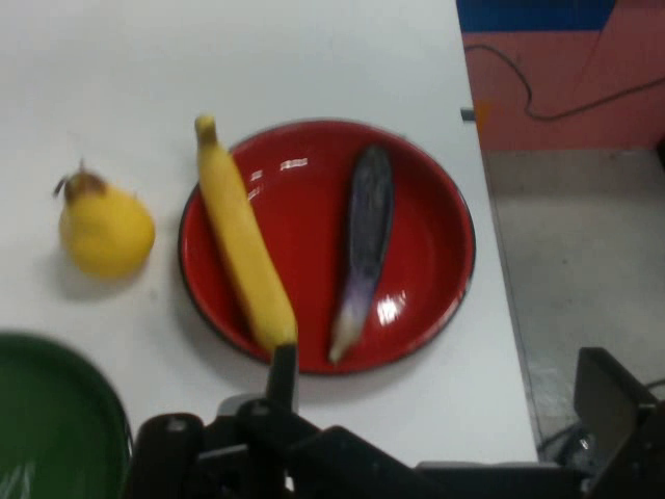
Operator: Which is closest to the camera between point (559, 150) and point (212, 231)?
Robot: point (212, 231)
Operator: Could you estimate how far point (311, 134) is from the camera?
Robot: approximately 577 millimeters
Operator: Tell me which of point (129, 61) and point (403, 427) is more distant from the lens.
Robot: point (129, 61)
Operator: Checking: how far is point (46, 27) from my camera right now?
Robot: approximately 674 millimeters
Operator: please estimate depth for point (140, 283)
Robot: approximately 526 millimeters
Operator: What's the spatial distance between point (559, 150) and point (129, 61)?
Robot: approximately 1094 millimeters
